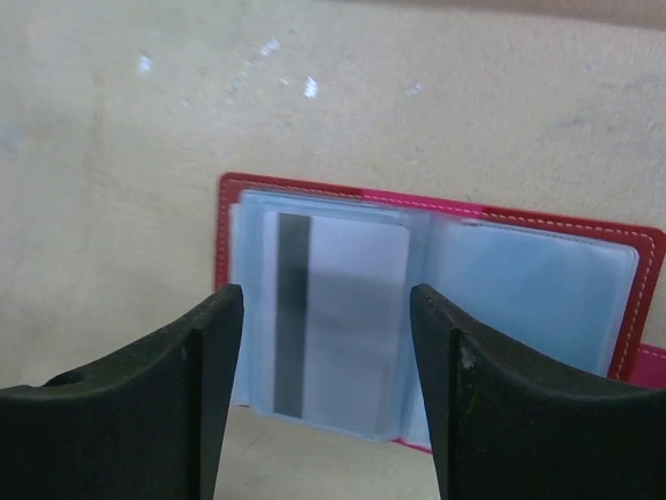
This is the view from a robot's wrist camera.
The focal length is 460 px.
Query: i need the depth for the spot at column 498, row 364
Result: The depth is 0.083 m.
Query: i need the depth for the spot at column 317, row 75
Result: The depth is 0.164 m.
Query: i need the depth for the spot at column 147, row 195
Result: The depth is 0.195 m.
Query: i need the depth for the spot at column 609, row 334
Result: The depth is 0.152 m.
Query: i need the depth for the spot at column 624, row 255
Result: The depth is 0.146 m.
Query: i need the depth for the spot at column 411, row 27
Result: The depth is 0.152 m.
